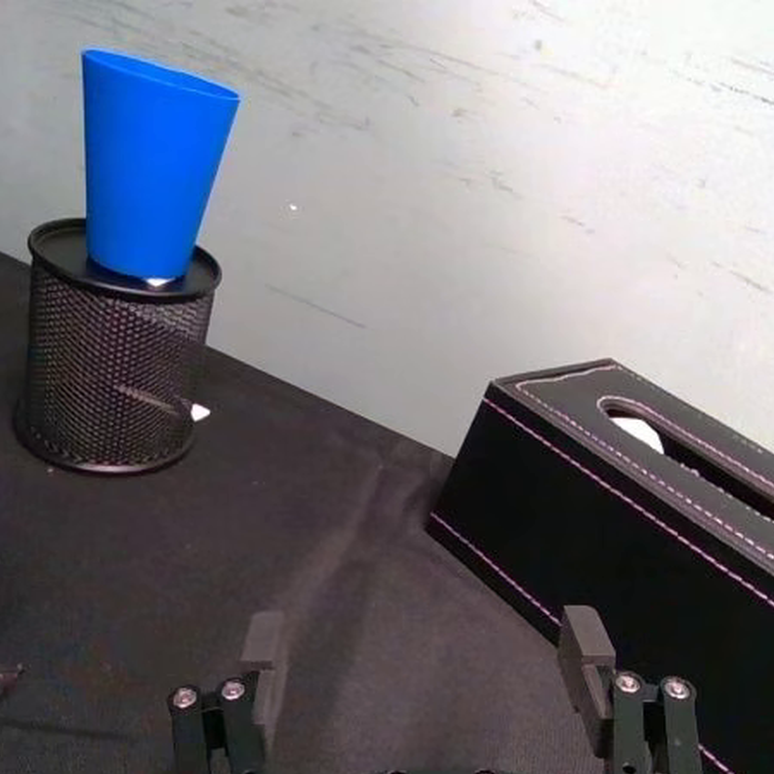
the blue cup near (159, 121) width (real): 5.1 cm.
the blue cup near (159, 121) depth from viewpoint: 25.9 cm.
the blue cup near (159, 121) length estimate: 9.3 cm.
